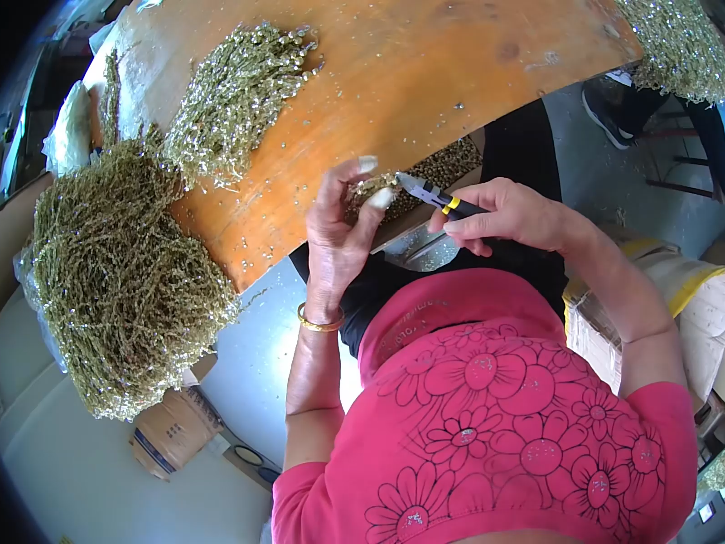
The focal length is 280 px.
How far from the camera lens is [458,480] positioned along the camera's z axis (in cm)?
12.9

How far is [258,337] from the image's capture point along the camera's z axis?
120.8cm

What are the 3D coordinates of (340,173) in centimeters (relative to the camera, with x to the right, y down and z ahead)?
(-1.9, -8.0, 21.9)

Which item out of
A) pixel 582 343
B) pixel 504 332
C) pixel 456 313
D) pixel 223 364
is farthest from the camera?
pixel 223 364

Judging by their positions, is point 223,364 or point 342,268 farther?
point 223,364

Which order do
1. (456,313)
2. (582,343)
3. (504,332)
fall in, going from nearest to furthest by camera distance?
(504,332) < (456,313) < (582,343)

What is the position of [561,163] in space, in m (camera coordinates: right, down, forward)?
(0.653, -0.379, 0.709)

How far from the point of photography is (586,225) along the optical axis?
0.586 ft

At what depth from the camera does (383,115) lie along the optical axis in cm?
27.9

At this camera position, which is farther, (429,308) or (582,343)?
(582,343)

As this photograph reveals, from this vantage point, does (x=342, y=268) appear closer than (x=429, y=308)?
Yes

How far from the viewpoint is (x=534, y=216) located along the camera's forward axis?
0.608 ft

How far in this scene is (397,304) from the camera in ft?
1.240

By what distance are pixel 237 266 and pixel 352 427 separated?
286 mm

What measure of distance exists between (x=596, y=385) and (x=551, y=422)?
0.185 ft

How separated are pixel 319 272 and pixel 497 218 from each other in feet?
0.540

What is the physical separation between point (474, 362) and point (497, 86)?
0.963 feet

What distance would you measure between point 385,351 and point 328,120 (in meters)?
0.293

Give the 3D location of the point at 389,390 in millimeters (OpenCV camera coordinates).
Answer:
(20, 92, 204)

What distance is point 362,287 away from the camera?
18.64 inches

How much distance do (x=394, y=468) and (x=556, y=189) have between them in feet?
1.470

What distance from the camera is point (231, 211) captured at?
357 millimetres

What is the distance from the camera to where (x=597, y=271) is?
20.3 cm
